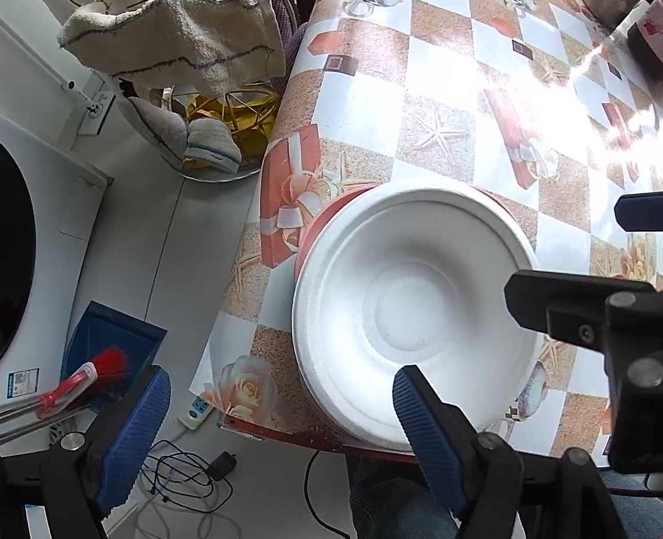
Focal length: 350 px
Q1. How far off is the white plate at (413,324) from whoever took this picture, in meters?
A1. It's 0.201 m away.

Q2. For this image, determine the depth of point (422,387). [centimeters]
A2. I'd say 10.0 cm.

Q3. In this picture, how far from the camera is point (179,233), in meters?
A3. Close to 0.772 m.

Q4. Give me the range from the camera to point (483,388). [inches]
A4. Depth: 6.7 in.

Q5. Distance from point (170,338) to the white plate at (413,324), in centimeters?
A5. roughly 69.9 cm

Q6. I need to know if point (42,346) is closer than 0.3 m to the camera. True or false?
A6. False

